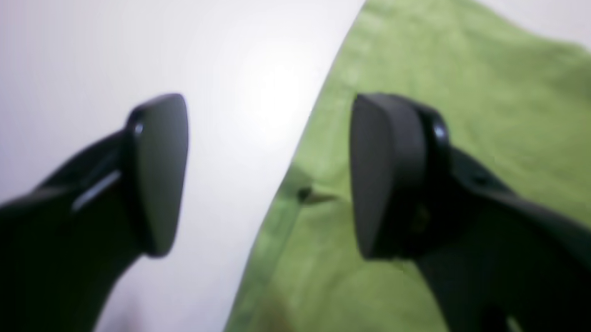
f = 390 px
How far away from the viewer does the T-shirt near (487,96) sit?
approx. 26.5 cm
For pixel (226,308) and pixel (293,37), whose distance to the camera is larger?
pixel (293,37)
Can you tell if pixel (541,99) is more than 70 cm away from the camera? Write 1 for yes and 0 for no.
0
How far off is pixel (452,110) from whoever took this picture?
approx. 25.8 cm
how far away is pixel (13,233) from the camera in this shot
approx. 5.8 cm
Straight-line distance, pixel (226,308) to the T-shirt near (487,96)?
approx. 21.2 cm
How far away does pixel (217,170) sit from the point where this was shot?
approx. 22.2 cm
